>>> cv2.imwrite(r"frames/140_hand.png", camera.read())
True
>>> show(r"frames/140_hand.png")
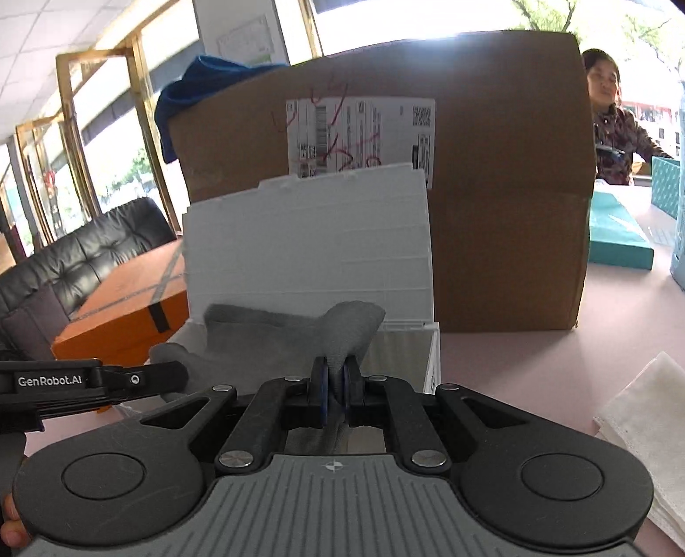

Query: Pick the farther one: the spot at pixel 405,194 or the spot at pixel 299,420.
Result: spot at pixel 405,194
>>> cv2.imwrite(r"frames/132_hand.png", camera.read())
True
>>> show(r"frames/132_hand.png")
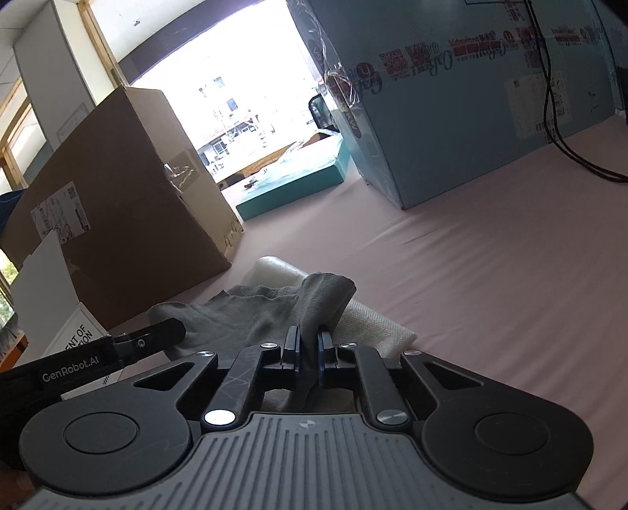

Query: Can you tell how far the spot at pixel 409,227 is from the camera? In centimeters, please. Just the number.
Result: 26.6
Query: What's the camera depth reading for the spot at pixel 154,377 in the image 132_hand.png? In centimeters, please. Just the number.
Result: 7.1
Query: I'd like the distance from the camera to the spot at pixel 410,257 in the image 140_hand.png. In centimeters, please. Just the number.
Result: 20.0
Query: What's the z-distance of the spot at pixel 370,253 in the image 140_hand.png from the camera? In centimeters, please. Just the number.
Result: 20.9
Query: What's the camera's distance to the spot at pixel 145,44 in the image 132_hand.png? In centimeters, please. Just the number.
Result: 241.5
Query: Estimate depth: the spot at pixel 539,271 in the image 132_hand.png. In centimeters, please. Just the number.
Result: 14.6
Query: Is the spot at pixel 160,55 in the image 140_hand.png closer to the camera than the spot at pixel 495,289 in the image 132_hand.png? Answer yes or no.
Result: No.
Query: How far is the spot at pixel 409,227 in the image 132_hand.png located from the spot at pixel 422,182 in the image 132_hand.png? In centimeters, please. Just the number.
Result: 5.7
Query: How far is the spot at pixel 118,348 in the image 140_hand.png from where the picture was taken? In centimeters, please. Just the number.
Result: 29.1
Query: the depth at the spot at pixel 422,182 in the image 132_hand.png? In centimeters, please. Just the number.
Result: 28.0
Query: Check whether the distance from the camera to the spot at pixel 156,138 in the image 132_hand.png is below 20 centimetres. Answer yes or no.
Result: No.
